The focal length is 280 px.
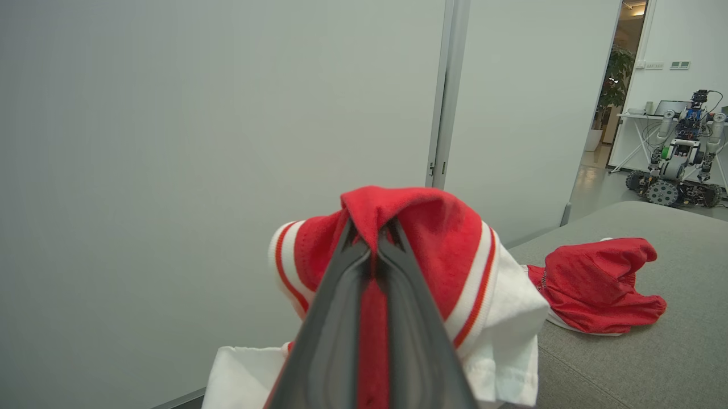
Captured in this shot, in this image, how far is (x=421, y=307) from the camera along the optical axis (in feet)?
0.210

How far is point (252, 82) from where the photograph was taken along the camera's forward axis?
436 mm

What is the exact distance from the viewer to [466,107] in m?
0.744

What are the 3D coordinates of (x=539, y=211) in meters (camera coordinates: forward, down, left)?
(1.202, 0.072, -0.764)

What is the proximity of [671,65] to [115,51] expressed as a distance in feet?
14.913

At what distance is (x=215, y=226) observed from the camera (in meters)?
0.471

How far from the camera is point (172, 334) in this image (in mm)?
480

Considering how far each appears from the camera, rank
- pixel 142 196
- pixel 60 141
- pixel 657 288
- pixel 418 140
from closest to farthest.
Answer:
pixel 60 141 → pixel 142 196 → pixel 657 288 → pixel 418 140

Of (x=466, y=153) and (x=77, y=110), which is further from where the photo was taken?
(x=466, y=153)

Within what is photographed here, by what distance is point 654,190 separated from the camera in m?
2.210

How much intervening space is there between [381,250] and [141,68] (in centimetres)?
44.4

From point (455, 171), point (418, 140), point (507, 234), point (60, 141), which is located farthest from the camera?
point (507, 234)

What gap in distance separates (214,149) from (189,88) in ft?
0.305

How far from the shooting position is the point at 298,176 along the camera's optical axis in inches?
20.87

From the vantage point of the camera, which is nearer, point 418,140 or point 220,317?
point 220,317

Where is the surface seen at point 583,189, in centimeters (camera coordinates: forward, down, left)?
(262.2, -5.0, -210.6)

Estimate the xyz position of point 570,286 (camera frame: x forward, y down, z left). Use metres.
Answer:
(0.391, 0.133, -0.297)

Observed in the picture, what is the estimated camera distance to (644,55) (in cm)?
300.6

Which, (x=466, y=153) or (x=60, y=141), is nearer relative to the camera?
(x=60, y=141)

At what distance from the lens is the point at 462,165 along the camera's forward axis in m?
0.807

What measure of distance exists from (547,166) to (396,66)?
0.881 metres

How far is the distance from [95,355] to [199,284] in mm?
187

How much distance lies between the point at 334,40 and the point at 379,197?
490mm
